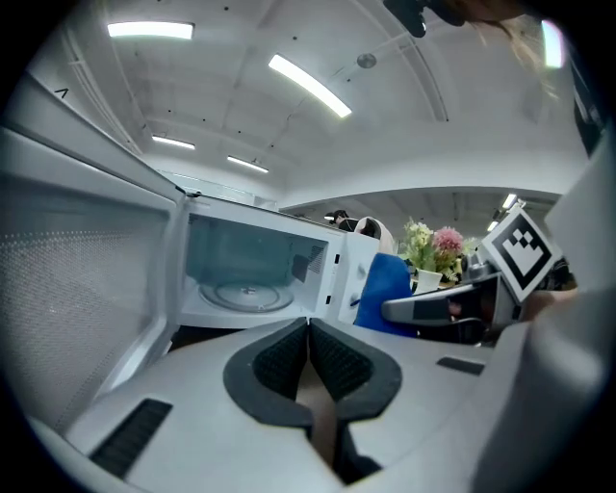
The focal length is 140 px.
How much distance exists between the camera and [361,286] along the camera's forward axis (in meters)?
0.34

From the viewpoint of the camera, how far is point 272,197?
17.677 ft

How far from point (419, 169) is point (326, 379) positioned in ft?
9.66

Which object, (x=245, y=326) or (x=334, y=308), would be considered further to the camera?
(x=334, y=308)

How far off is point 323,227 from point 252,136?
4.73 meters

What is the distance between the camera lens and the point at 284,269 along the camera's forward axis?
1.795ft

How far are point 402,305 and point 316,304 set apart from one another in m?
0.23

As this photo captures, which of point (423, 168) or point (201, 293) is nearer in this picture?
point (201, 293)

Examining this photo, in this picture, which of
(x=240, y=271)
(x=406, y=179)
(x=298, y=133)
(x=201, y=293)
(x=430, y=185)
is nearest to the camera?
(x=201, y=293)

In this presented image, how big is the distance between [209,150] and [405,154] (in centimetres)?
542.7

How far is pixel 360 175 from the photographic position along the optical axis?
9.405 ft

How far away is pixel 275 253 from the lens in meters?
0.55

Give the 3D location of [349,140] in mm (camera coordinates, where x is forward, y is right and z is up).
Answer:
(3018, 1028, 2614)

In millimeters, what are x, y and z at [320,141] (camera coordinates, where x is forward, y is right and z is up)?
(3300, 319, 2763)

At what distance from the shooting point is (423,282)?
11.12 inches

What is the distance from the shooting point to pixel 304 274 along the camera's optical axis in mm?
410

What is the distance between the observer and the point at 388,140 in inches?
90.57

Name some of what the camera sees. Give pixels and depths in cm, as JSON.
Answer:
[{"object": "plate", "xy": [240, 291], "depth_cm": 36.9}]
